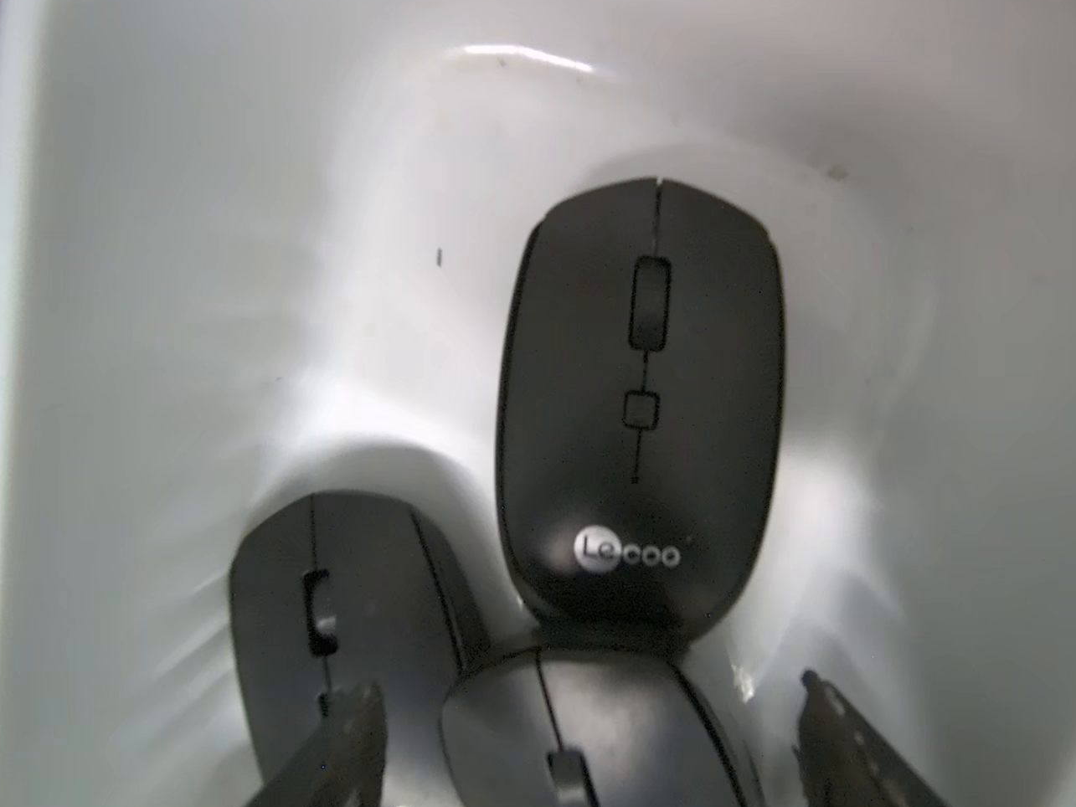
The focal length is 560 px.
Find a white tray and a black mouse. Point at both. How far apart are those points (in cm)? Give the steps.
White tray: at (148, 155), depth ≈ 8.9 cm
Black mouse: at (599, 773), depth ≈ 10.4 cm
Offset across the image ≈ 12.3 cm
Depth offset = 10.4 − 8.9 = 1.5 cm
Straight-line distance = √(offset across the image² + depth offset²) = √(12.3² + 1.5²) = 12.4 cm
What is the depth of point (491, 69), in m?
0.121
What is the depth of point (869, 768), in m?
0.074
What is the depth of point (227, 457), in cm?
12.9
